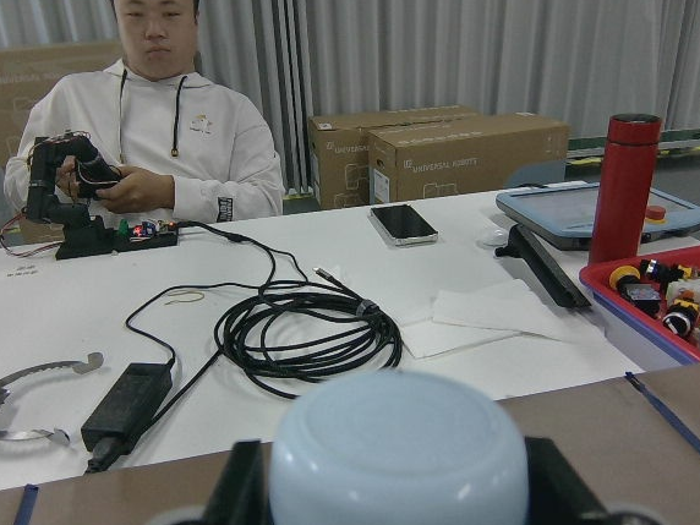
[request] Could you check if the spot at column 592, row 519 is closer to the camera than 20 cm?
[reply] Yes
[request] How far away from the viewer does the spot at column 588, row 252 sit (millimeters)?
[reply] 878 mm
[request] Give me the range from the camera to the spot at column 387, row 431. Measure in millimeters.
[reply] 132 mm
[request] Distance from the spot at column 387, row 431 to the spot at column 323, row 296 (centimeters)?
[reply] 63.5 cm
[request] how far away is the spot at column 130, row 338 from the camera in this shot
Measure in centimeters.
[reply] 72.6 cm
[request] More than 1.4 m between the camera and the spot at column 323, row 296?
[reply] No
